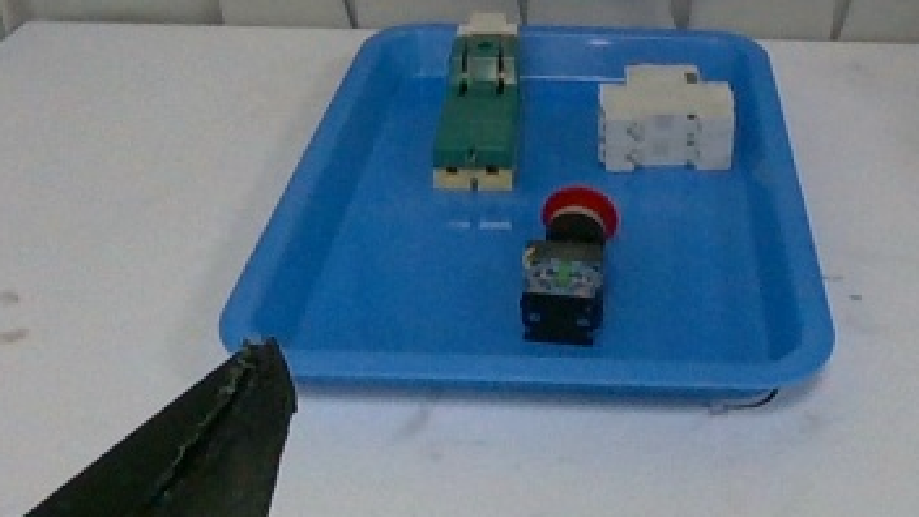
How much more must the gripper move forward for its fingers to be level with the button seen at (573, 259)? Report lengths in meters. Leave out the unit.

0.308

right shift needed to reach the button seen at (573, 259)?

No.

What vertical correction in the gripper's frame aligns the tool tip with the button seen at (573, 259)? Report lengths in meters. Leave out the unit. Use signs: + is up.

-0.219

